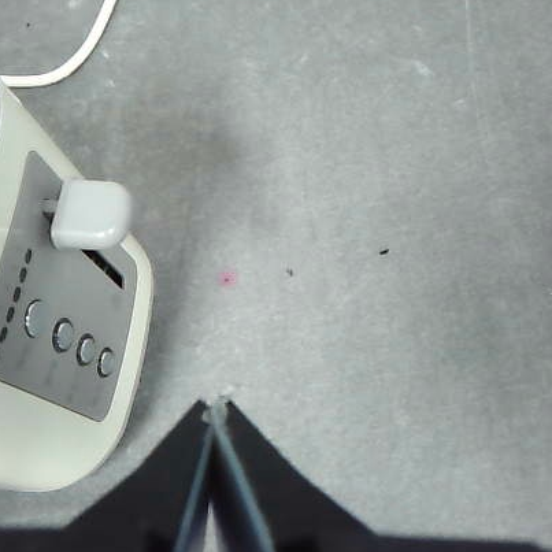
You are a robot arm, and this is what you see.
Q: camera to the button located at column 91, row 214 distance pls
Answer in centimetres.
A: 23.4
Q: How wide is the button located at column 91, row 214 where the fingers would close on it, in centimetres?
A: 3.0
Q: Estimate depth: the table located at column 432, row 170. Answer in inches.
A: 13.9
